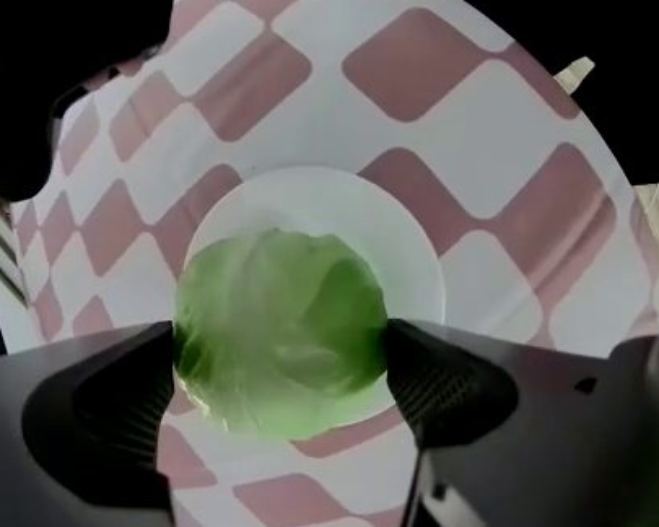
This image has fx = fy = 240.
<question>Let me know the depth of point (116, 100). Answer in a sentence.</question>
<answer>The distance between the camera and point (116, 100) comes out to 6.0 inches.</answer>
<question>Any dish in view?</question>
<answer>Yes</answer>
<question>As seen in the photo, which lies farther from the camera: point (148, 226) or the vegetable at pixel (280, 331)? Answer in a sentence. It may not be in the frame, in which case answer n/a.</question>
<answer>Of the pair point (148, 226) and the vegetable at pixel (280, 331), the one farther out is point (148, 226).</answer>
